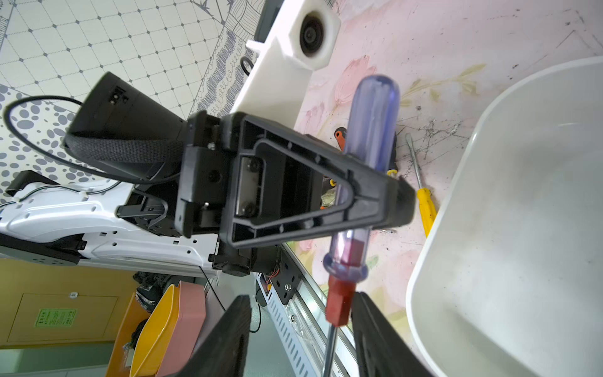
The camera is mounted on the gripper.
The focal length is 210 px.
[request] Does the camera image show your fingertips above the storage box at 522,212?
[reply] no
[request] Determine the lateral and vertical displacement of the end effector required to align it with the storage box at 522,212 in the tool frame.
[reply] 21.1 centimeters to the right / 2.4 centimeters down
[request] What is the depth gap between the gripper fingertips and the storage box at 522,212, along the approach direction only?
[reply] 10.7 centimeters
